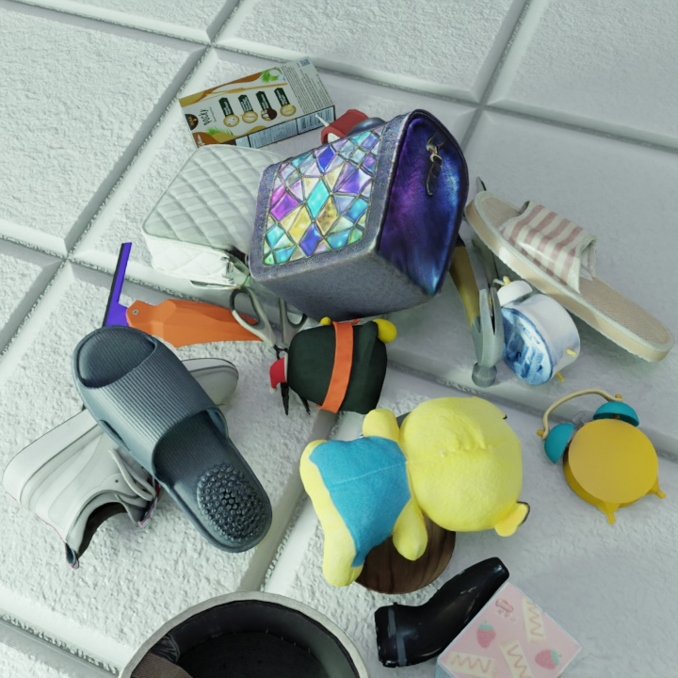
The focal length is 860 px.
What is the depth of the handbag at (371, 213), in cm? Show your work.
Opposite edges: (254, 215), (463, 213)
Actual span across the line of sight ≈ 22.6 cm
Apparent span = sqrt((463 - 254)^2 + (215 - 213)^2) = 209 px
Distance = focal length * actual span / apparent span = 860 * 22.6 / 209 = 93.0 cm
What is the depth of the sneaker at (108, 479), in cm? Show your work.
Opposite edges: (22, 506), (236, 368)
Actual span across the line of sight ≈ 26.1 cm
Apparent span = sqrt((236 - 22)^2 + (506 - 368)^2) = 255 px
Distance = focal length * actual span / apparent span = 860 * 26.1 / 255 = 88.0 cm
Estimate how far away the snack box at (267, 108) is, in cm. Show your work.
Opposite edges: (190, 132), (326, 88)
Actual span across the line of sight ≈ 18.8 cm
Apparent span = sqrt((326 - 190)^2 + (132 - 88)^2) = 143 px
Distance = focal length * actual span / apparent span = 860 * 18.8 / 143 = 113.1 cm
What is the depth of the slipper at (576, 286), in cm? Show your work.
Opposite edges: (470, 200), (673, 341)
Actual span across the line of sight ≈ 26.3 cm
Apparent span = sqrt((673 - 470)^2 + (341 - 200)^2) = 247 px
Distance = focal length * actual span / apparent span = 860 * 26.3 / 247 = 91.6 cm
